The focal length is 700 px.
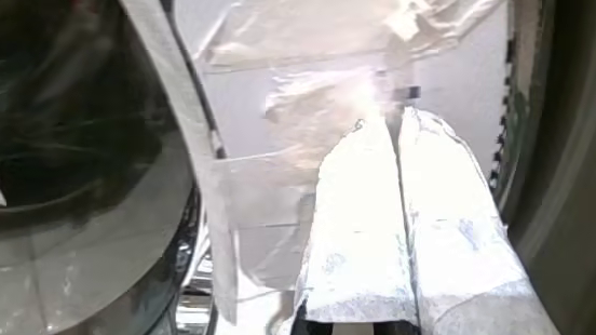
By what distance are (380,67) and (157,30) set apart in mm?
47

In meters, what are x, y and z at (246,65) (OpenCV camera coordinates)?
(-0.011, -0.021, 0.146)

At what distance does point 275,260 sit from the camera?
0.599 feet

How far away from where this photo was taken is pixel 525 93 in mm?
163

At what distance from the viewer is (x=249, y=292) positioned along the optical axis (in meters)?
0.191

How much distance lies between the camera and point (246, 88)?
0.150m

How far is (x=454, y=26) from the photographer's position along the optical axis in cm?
14.5

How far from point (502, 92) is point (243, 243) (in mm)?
74

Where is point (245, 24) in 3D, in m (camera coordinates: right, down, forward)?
(-0.010, -0.029, 0.141)

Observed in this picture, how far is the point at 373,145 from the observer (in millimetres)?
141

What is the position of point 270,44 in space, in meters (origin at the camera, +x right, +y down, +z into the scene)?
(-0.006, -0.025, 0.144)

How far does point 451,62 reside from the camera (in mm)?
151

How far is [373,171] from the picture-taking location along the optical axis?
5.09 inches

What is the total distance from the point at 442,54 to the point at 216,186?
6.0 centimetres

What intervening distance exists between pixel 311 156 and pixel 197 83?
1.26 inches

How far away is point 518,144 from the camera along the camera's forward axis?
17.6 centimetres
